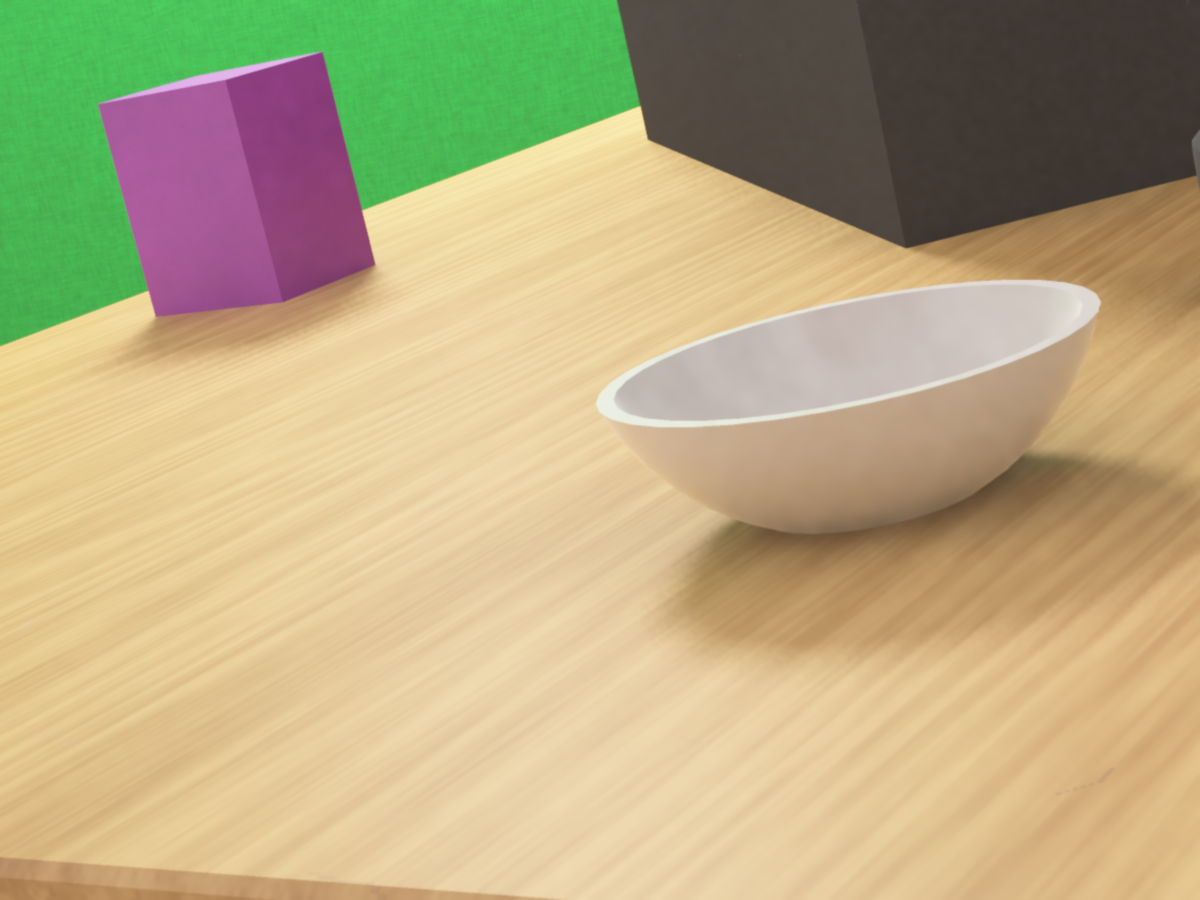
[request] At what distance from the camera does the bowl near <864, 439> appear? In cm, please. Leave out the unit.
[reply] 37.3
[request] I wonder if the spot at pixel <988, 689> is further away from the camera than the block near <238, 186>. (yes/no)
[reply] No
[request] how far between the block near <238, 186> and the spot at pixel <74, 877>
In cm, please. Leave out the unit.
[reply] 49.2
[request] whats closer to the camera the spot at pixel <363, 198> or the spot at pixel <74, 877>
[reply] spot at pixel <74, 877>
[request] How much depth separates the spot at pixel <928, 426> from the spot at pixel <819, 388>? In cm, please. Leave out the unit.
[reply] 7.1
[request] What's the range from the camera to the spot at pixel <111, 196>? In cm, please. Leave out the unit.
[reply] 309.9
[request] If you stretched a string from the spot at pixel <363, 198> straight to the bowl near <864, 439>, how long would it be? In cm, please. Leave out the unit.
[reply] 276.8
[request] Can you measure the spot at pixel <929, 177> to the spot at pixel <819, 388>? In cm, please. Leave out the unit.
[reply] 20.6
